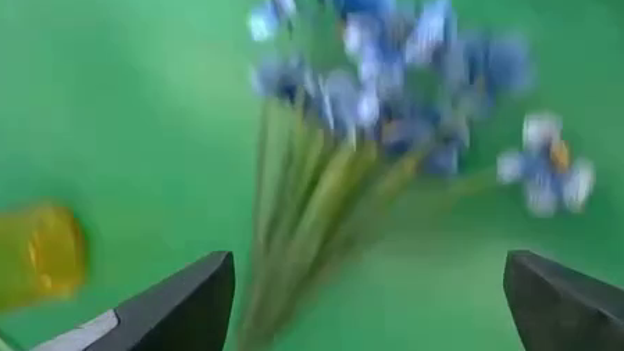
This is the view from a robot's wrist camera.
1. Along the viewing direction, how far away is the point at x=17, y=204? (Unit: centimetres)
Around 32.4cm.
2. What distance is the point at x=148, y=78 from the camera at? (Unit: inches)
Around 10.2in.
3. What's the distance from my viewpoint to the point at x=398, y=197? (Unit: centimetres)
Around 20.2cm.
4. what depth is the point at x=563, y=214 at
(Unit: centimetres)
Close to 17.2cm.
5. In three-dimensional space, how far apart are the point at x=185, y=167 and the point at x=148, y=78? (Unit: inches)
About 2.2in.
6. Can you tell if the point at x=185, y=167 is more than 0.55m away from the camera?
No
